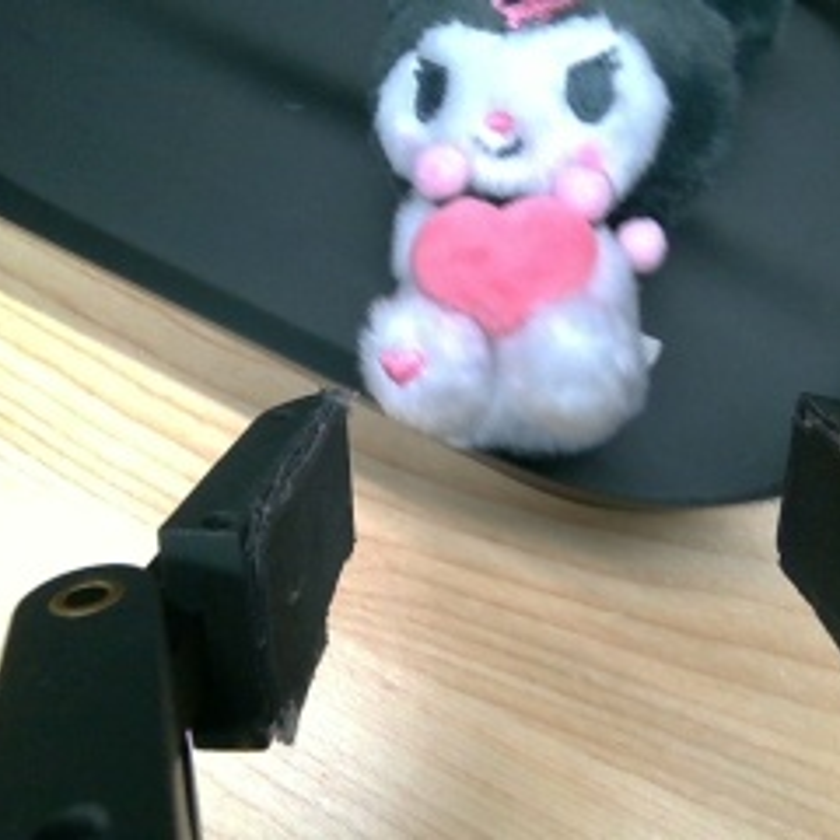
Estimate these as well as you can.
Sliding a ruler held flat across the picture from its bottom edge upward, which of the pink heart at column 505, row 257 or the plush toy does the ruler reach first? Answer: the pink heart
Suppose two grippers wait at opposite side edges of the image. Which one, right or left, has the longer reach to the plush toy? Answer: left
